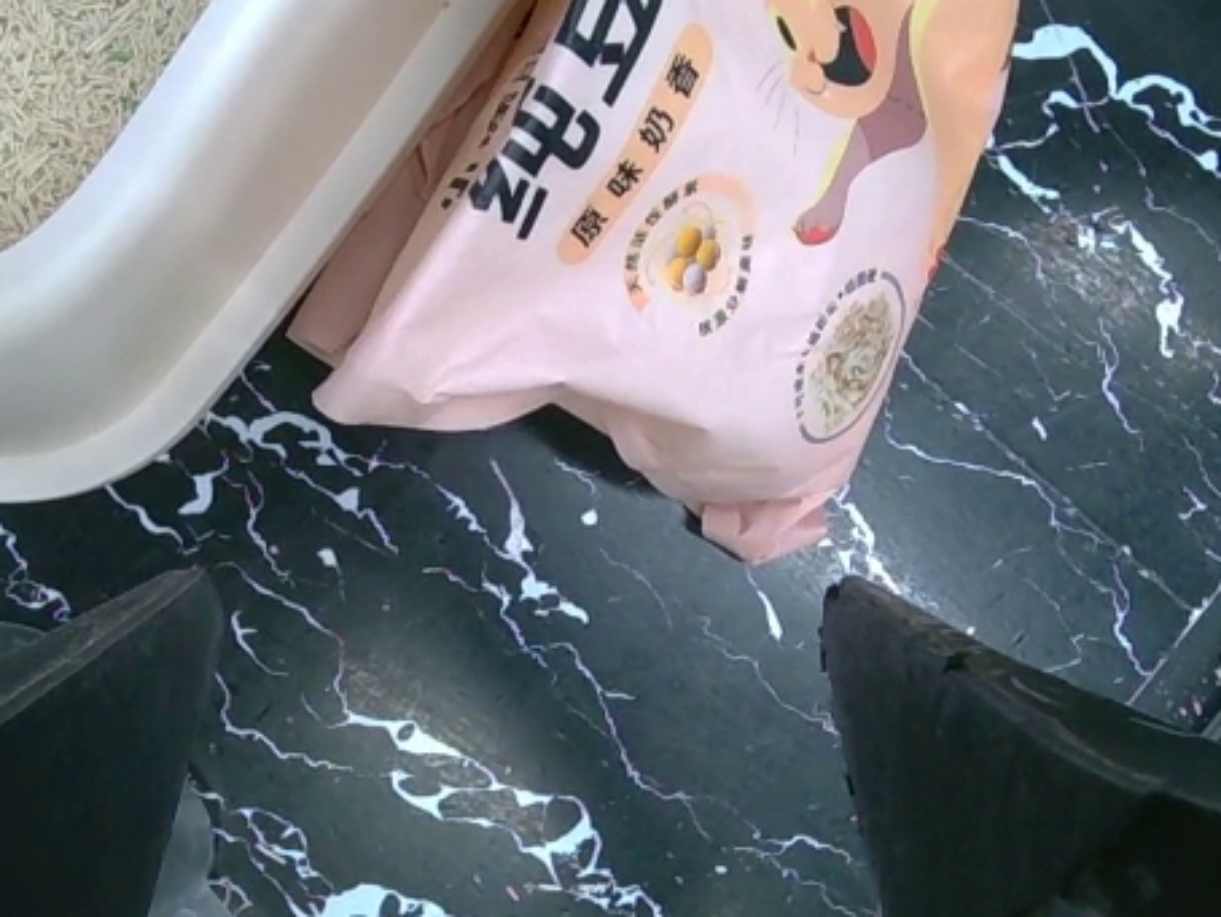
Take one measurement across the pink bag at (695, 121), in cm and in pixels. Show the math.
True size ~ 14.1 cm
Opposite edges: (495, 41), (951, 225)
Apparent size = sqrt((951 - 495)**2 + (225 - 41)**2) = 492 px
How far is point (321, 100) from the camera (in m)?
0.25
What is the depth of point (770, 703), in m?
0.37
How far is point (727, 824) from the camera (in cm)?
36.9
